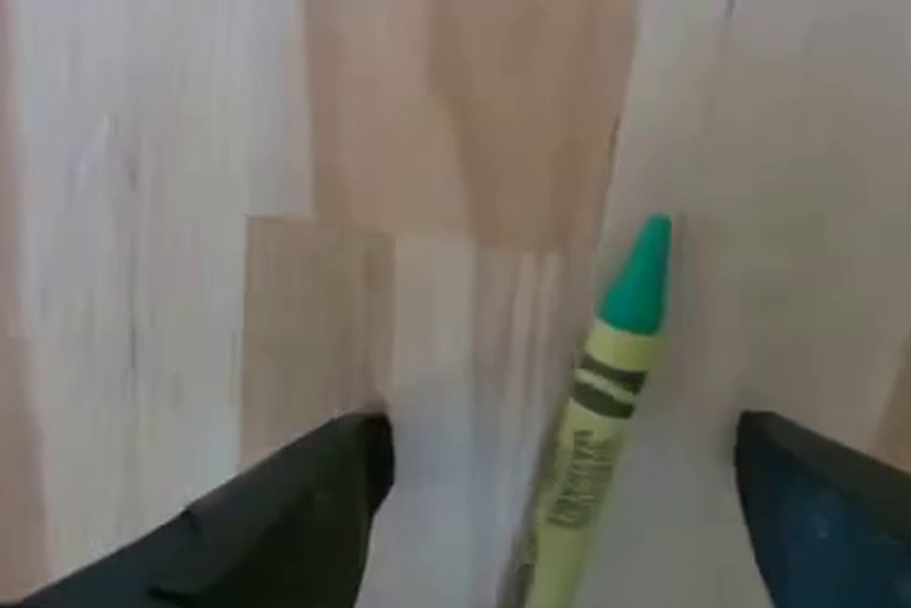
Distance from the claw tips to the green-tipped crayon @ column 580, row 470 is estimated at 11 mm.
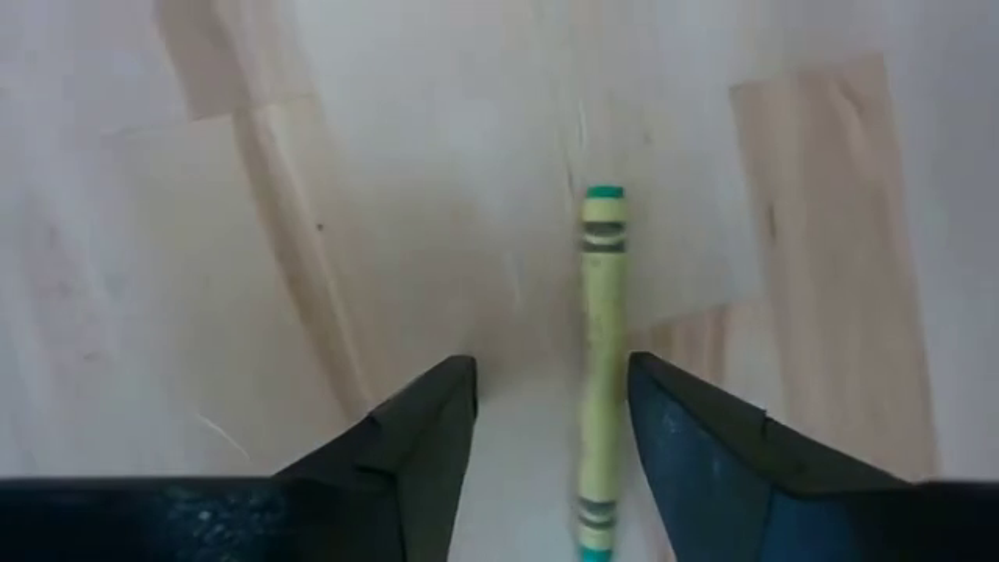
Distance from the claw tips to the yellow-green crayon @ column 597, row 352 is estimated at 12 mm.
